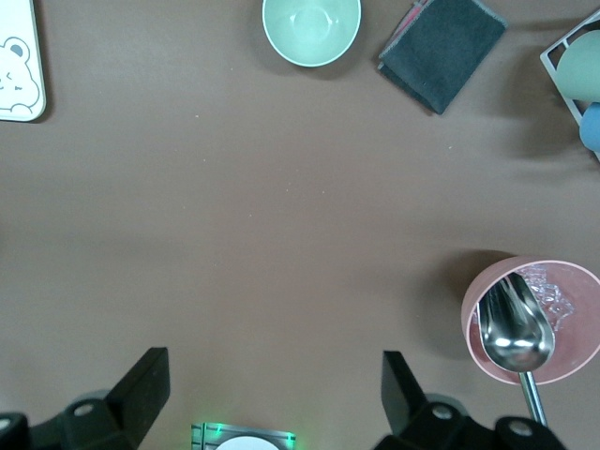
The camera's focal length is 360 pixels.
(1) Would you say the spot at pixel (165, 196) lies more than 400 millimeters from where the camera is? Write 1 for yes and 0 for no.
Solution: 1
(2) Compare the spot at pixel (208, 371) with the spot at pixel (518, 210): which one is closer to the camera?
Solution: spot at pixel (518, 210)
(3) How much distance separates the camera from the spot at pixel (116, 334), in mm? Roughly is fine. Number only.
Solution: 630
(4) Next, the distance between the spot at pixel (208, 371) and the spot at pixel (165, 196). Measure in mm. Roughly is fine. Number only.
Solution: 321
